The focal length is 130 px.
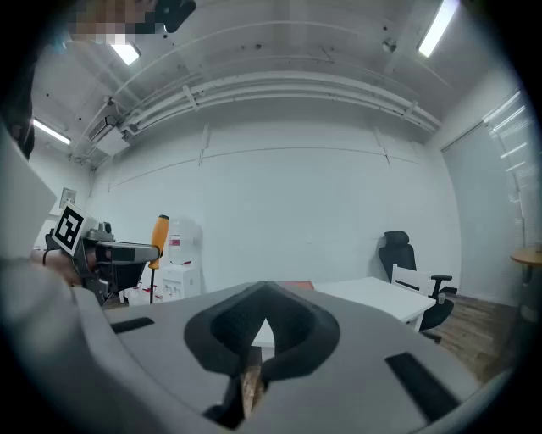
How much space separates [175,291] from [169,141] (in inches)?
86.27

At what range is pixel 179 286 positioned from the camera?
0.92m

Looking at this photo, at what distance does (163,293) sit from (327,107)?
3158mm

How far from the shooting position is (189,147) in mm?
1517

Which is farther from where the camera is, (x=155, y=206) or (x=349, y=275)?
(x=155, y=206)

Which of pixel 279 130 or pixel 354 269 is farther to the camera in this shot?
pixel 279 130

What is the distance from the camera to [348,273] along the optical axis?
43.96 inches

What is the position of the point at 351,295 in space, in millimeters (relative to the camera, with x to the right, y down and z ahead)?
(473, 461, 614)

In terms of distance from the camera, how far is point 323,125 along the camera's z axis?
145.0 centimetres

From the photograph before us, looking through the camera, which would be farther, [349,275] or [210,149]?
[210,149]

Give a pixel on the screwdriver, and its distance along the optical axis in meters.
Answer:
(159, 242), 0.182 meters

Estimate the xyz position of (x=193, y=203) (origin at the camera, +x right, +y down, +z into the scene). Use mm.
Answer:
(-899, -165, 1353)

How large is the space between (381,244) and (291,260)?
1026 millimetres

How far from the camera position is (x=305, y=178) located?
4.313 feet

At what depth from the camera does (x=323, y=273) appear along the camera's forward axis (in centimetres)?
113.7

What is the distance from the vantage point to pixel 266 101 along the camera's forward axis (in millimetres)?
1597

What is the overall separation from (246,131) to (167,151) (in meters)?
1.30

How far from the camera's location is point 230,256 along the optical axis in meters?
1.23
